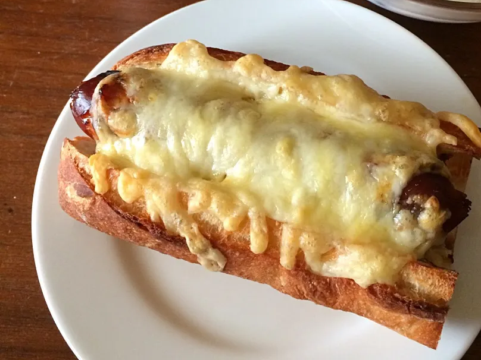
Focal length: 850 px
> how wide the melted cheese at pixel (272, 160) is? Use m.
Something like 0.083 m.
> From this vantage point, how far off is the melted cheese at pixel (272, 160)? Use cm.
About 32.4 cm.
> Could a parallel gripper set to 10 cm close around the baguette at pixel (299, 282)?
Yes.
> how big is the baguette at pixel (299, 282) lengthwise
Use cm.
It's about 16.1 cm long.
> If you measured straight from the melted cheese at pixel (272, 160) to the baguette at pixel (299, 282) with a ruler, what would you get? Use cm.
About 5.0 cm, straight-line.
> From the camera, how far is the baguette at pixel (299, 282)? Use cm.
It's roughly 33.0 cm from the lens.
